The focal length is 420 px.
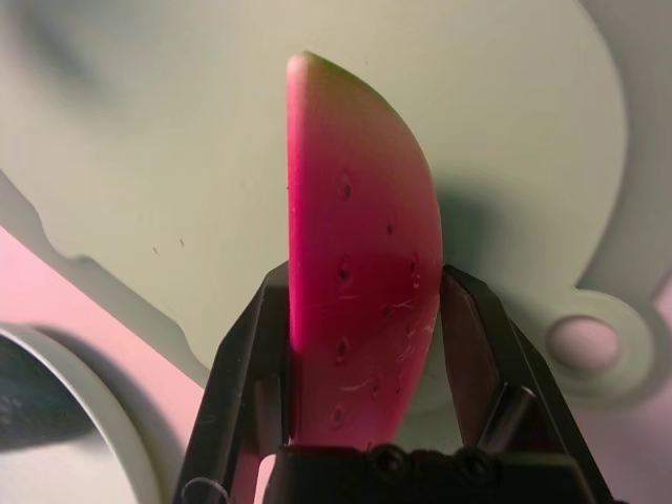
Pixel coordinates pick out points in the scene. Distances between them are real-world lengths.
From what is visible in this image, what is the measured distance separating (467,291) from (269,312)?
5.2 cm

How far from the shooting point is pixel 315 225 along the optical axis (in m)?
0.077

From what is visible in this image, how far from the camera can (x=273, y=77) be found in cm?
15.1

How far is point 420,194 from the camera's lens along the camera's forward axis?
101 mm

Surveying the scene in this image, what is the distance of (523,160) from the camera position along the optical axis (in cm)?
12.6

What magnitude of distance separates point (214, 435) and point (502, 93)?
0.118 m

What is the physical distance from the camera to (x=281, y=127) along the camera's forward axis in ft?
0.505

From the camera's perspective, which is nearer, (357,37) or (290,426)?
(290,426)

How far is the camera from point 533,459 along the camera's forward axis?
0.202ft

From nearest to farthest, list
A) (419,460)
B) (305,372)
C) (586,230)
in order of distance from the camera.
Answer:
(419,460) → (305,372) → (586,230)

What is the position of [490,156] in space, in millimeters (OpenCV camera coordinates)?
(49, -31, 130)

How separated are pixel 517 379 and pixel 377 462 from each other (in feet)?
0.123

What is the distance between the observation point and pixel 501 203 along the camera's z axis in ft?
0.435

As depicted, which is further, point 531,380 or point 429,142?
point 429,142

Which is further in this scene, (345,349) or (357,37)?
(357,37)

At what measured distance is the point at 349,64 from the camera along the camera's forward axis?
139 mm

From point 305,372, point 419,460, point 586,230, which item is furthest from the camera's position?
point 586,230

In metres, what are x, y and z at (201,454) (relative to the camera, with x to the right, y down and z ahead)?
(-0.022, 0.033, 0.068)

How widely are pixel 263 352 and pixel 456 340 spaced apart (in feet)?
0.177

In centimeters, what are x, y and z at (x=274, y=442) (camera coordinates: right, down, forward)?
(-1.2, 3.8, 8.5)

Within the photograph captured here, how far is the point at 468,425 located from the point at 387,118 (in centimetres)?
7.3

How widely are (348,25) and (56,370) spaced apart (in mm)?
205

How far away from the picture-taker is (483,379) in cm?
9.0
